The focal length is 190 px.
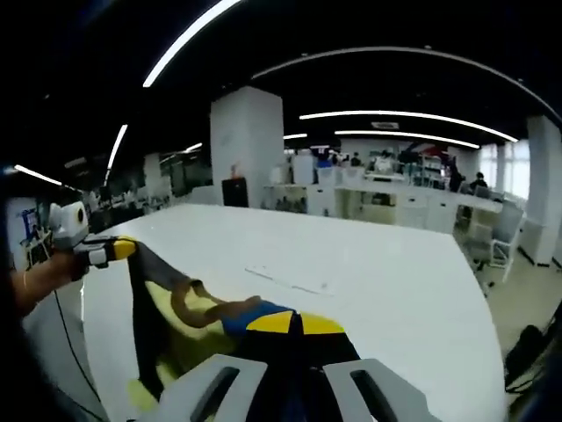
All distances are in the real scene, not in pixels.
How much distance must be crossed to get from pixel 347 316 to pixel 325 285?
0.122 meters

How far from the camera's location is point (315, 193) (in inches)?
95.24

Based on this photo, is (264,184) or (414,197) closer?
(414,197)

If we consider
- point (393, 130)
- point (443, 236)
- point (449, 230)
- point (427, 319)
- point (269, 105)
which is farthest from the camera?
point (393, 130)

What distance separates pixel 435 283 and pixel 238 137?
318.2 centimetres

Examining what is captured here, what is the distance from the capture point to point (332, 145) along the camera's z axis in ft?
16.503

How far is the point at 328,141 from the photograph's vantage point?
5010 millimetres

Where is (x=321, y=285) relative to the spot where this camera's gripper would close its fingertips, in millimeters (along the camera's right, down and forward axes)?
(70, 102, 339)

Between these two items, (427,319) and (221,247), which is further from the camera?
(221,247)

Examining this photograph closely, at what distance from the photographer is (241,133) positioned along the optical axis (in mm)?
2749

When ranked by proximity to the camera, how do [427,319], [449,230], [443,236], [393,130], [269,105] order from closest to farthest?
[427,319], [443,236], [449,230], [269,105], [393,130]

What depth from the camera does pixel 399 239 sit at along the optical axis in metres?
0.692

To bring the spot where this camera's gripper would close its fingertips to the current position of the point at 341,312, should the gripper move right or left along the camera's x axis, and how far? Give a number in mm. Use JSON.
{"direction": "right", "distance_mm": 99}

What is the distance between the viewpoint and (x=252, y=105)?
2.693 m

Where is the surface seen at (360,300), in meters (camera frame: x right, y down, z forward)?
(0.165, 0.178, 0.395)

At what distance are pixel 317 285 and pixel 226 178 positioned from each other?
10.088 feet

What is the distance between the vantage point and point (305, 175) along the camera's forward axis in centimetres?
249.3

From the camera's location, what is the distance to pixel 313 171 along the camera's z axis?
2.453m

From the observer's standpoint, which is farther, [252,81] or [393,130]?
[393,130]

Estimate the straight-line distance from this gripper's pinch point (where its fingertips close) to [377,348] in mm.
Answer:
258

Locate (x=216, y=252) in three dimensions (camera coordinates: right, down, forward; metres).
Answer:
(-0.284, 0.106, 0.669)

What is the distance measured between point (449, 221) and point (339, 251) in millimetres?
1945

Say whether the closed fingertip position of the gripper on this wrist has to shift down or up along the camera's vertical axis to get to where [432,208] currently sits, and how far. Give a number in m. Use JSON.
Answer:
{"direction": "up", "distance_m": 0.245}

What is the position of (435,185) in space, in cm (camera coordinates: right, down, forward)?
(351.2, -97.5, 346.4)

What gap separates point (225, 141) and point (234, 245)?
2.905 m

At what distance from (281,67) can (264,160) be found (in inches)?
65.87

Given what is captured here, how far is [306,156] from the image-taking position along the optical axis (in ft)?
7.902
